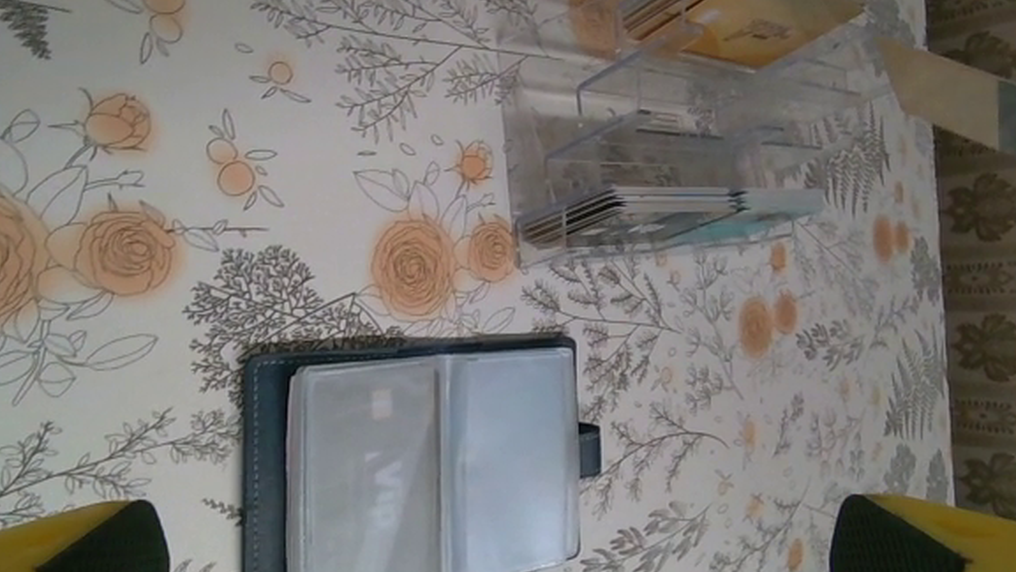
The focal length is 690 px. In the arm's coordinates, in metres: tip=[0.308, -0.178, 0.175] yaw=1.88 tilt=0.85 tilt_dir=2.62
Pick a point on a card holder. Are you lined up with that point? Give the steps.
Card holder: pixel (425, 489)
Where the gripper would land if lowered straight down: (169, 422)
Offset right in the image ≈ 0.091 m
Offset up in the image ≈ -0.033 m
Image right, in the arm's axes = (cos(yaw), sin(yaw)) = (cos(1.88), sin(1.88)) = (-0.304, 0.953)
Image up, in the arm's axes = (-sin(yaw), cos(yaw)) = (-0.953, -0.304)
Move = offset right × image right + offset up × image up = 0.091 × (-0.304, 0.953) + (-0.033) × (-0.953, -0.304) = (0.004, 0.097) m
Goal = tip + move = (0.308, -0.178) + (0.004, 0.097) = (0.312, -0.081) m
Distance to move = √(0.004² + 0.097²) = 0.097 m
Lined up (within 0.02 m)? 0.097 ≥ 0.02, so no
